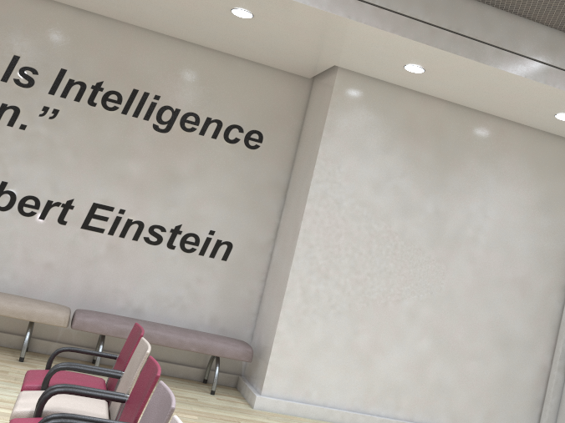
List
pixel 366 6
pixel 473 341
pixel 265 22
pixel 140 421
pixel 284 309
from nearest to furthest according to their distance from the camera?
1. pixel 140 421
2. pixel 366 6
3. pixel 265 22
4. pixel 284 309
5. pixel 473 341

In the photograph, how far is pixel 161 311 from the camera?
26.0 ft

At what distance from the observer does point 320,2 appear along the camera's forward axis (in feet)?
19.1

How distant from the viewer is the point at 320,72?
784 cm

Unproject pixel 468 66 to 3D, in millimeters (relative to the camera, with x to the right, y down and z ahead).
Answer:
(1616, -1263, 6382)

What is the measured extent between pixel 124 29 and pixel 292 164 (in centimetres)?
230

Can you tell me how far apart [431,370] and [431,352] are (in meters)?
0.19

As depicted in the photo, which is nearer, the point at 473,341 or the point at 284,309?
the point at 284,309

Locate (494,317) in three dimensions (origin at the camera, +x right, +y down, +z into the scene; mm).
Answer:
(2296, 1150, 7996)

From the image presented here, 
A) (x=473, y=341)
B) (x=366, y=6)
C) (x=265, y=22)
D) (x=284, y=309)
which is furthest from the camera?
(x=473, y=341)

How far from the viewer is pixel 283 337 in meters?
7.39

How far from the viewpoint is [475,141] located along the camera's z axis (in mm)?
7909

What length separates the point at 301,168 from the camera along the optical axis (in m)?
7.92

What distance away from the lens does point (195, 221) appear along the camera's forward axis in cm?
800

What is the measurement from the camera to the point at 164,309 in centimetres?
794

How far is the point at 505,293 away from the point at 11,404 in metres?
5.09

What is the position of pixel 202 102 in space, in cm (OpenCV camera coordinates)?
(-86, -118, 800)

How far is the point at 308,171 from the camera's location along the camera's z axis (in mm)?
7617

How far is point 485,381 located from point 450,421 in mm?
578

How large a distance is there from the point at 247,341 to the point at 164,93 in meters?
2.85

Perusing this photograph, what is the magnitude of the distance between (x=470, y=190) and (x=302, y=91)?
84.4 inches

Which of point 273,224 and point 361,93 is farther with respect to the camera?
point 273,224

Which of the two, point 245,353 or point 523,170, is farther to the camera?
point 523,170
